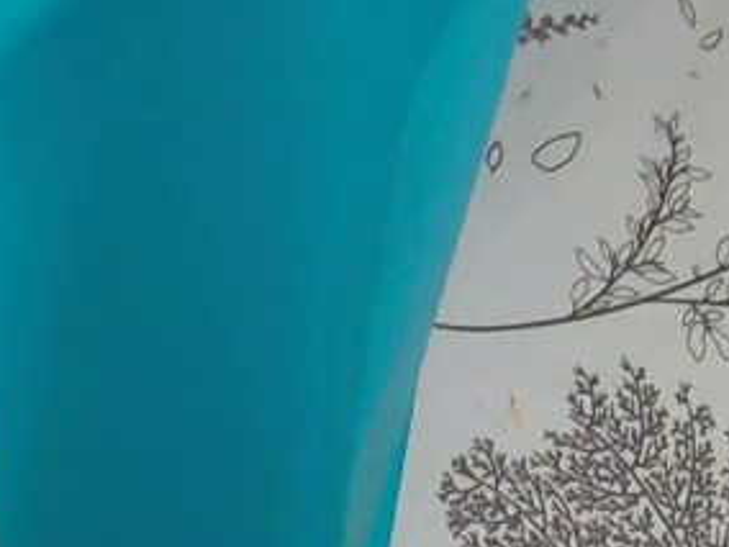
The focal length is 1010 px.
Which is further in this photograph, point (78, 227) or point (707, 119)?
point (707, 119)

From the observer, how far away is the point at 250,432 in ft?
0.352

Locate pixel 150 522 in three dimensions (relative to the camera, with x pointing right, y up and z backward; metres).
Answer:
(-0.022, -0.026, -0.102)

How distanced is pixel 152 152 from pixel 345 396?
35 mm

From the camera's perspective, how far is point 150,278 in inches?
4.34

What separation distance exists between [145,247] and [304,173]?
0.069 ft

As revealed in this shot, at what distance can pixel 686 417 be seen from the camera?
0.420 feet

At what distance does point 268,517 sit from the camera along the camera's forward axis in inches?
4.12

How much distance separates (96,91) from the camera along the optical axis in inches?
4.57

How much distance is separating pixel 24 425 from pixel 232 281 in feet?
0.090

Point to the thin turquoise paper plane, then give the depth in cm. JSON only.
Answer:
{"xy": [229, 211], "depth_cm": 11.5}

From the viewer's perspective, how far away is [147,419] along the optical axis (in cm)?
10.5

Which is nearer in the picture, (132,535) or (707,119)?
(132,535)

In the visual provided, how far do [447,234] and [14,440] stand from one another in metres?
0.057

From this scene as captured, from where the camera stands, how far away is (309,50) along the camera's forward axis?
0.413 ft

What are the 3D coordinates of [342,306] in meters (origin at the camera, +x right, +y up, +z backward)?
(-0.003, -0.004, -0.116)

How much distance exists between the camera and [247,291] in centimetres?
11.3

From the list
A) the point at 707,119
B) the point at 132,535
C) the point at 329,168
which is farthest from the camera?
the point at 707,119
